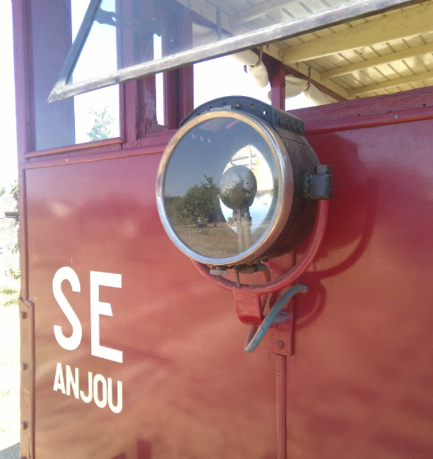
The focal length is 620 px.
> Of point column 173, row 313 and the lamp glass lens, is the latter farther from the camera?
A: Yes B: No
B
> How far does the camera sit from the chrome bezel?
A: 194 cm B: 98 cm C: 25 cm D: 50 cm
B
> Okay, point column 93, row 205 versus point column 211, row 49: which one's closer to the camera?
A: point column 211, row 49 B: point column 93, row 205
A
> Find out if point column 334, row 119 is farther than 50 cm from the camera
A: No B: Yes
B
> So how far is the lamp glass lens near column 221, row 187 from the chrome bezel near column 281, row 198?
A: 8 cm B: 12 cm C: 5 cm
B
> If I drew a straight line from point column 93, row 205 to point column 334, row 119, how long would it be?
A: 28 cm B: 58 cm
B
